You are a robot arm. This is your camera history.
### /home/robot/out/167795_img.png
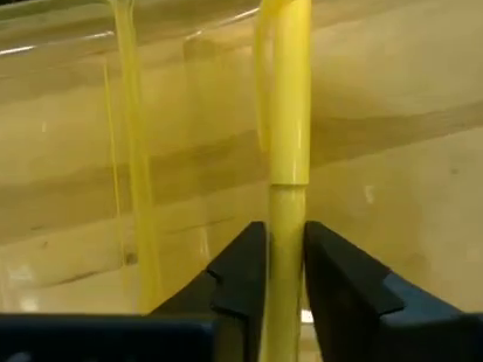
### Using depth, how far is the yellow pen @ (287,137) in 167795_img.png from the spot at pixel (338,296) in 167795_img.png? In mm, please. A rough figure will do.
My estimate is 45 mm.

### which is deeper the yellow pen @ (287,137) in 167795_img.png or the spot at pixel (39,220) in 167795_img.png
Probably the spot at pixel (39,220) in 167795_img.png.

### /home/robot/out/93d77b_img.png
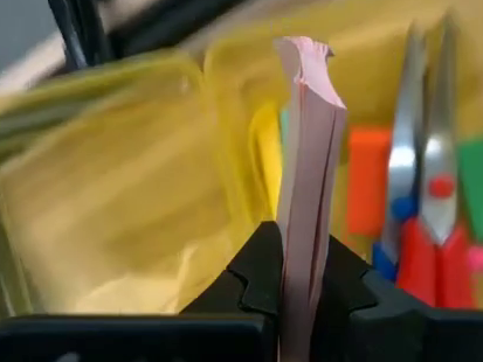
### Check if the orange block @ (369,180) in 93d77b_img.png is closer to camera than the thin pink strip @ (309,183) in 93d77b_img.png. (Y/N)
N

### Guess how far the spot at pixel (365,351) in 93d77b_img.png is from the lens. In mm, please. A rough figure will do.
53 mm or so.

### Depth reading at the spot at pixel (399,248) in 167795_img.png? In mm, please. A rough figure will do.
Maybe 151 mm.

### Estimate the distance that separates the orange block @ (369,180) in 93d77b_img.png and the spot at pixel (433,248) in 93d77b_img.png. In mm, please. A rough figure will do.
Just about 40 mm.

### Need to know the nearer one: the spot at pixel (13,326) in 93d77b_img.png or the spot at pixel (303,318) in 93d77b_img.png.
The spot at pixel (13,326) in 93d77b_img.png, it seems.

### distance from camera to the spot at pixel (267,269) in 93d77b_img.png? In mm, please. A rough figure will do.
That's 74 mm.

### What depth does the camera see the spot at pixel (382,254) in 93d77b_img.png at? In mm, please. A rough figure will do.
About 170 mm from the camera.

